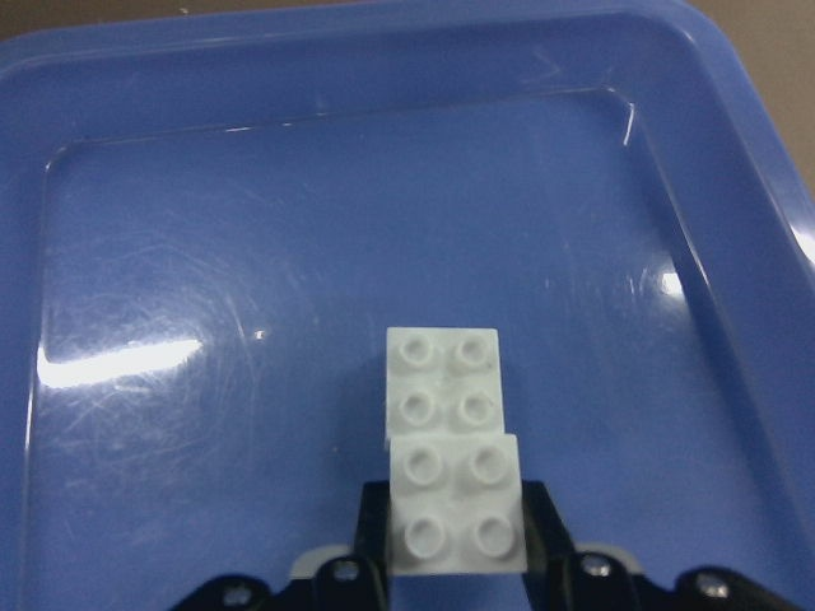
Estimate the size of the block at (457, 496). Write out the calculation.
True size ≈ 3.2 cm
Edges: (456, 435), (459, 573)
Size in the image = sqrt((459 - 456)^2 + (573 - 435)^2) = 138 px
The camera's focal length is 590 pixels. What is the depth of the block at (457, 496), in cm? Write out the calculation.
Depth = focal length * true size / size in the image = 590 * 3.2 / 138 = 13.7 cm
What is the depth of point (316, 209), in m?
0.21
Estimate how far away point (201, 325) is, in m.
0.19
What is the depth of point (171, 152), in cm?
21.4
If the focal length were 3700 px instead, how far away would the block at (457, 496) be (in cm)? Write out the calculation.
Depth = focal length * true size / size in the image = 3700 * 3.2 / 138 = 85.8 cm
